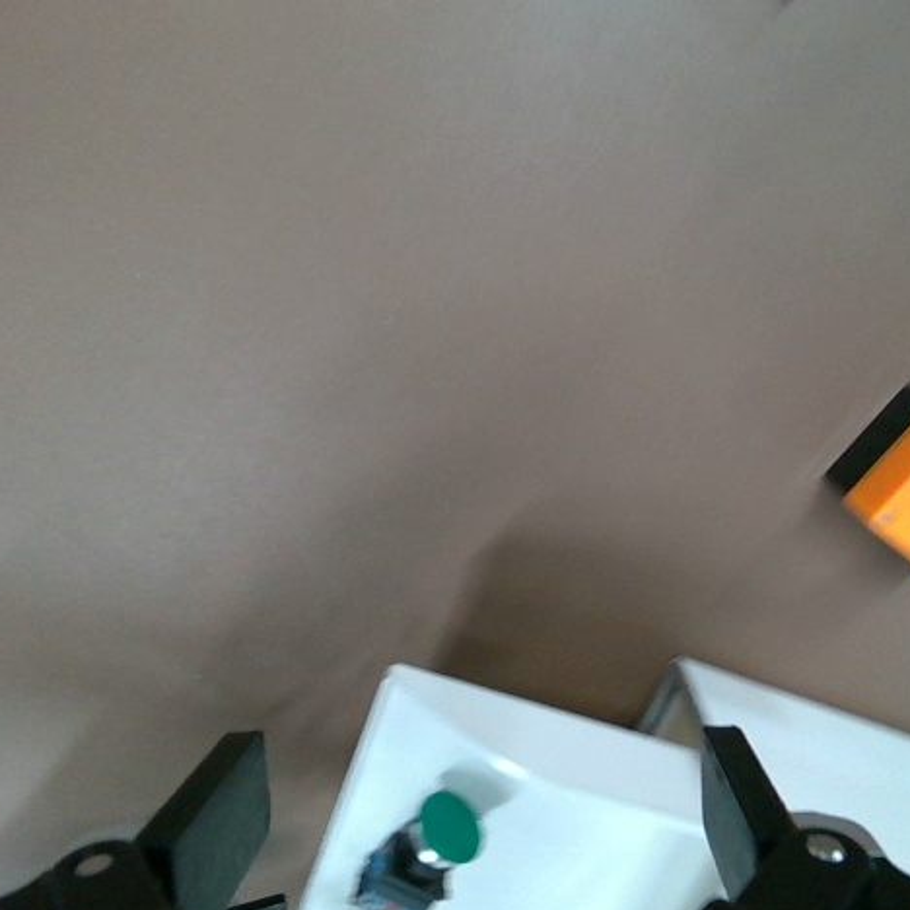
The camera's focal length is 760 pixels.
A gripper closing on the green button at (448, 821) needs an opening of about 3.6 cm.
Relative to the camera, the green button at (448, 821) sits at a depth of 38.2 cm.
